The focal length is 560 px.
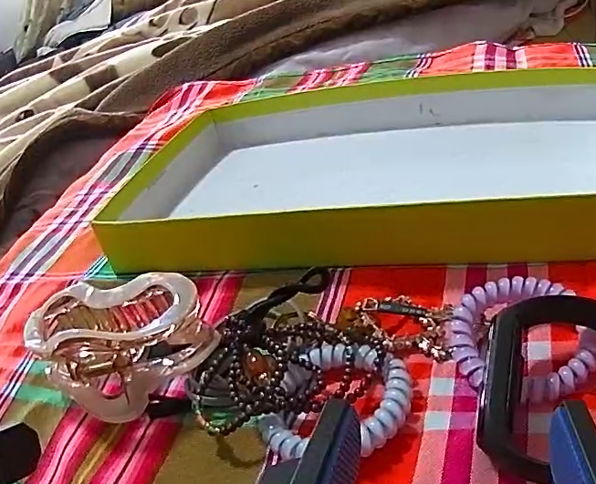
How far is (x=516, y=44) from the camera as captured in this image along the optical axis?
0.818m

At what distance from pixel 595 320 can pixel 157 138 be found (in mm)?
389

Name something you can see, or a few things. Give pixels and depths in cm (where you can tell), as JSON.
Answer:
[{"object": "light purple coil hair tie", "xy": [467, 334]}, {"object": "pale blue coil hair tie", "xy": [392, 397]}, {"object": "flat yellow box", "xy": [382, 234], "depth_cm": 23.2}, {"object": "black headband", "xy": [569, 385], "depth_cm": 16.0}]

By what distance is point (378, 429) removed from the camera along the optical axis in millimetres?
167

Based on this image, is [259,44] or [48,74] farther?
[48,74]

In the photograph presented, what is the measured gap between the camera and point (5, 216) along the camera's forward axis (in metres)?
0.572

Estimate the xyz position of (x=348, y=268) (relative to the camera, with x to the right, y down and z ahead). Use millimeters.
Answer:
(22, 12, 250)

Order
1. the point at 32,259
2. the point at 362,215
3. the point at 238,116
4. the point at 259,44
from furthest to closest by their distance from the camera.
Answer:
the point at 259,44, the point at 238,116, the point at 32,259, the point at 362,215

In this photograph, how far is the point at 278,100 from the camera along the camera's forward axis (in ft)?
1.260

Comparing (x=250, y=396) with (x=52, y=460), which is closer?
(x=250, y=396)

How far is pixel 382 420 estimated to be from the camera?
0.169 meters

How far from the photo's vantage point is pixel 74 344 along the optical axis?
211 mm

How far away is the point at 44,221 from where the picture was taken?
414mm

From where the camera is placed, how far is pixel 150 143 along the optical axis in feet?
1.505

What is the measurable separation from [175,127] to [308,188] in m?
0.200

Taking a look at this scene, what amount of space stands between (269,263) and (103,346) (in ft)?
0.296

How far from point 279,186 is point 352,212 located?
0.110m

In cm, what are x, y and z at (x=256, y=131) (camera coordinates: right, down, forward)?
(-3.2, -7.8, 39.8)
